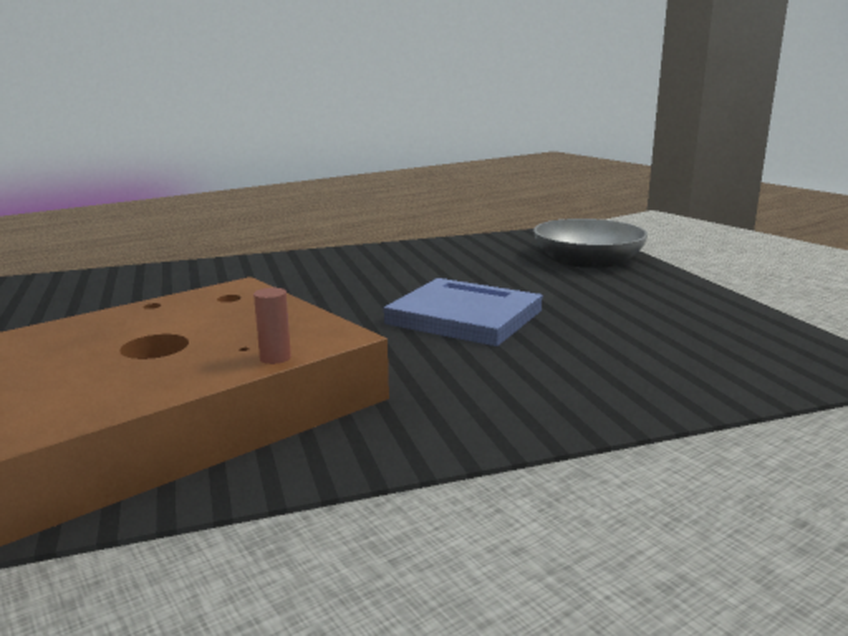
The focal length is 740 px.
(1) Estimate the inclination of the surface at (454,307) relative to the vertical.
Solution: 90 deg
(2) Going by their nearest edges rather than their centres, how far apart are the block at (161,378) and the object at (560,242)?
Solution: 25 cm
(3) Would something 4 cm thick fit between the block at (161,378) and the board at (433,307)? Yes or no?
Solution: yes
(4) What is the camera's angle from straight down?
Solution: 70 deg
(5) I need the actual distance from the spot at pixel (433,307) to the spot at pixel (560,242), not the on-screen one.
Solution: 16 cm
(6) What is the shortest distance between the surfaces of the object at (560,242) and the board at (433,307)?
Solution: 10 cm
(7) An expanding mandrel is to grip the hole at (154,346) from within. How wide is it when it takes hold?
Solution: 3 cm
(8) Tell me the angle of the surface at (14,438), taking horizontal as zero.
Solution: 0 deg
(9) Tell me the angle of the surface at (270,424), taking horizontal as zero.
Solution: 90 deg
